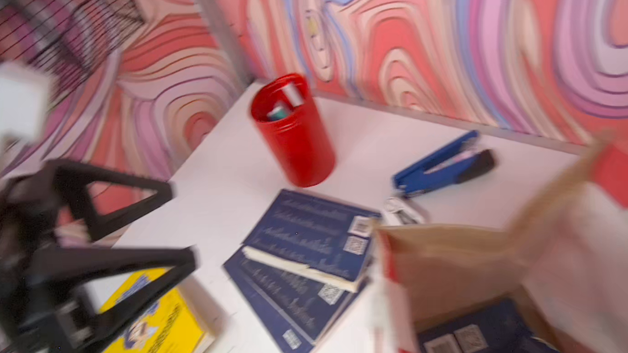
How wide does the hand have to open to take the red pen cup at (x=295, y=136)? In cm, please.
9.5
Estimate depth: the red pen cup at (x=295, y=136). In cm, please.
49.2
Can you tell how far the yellow book at (x=167, y=338) is from the camera? In cm, please.
45.7
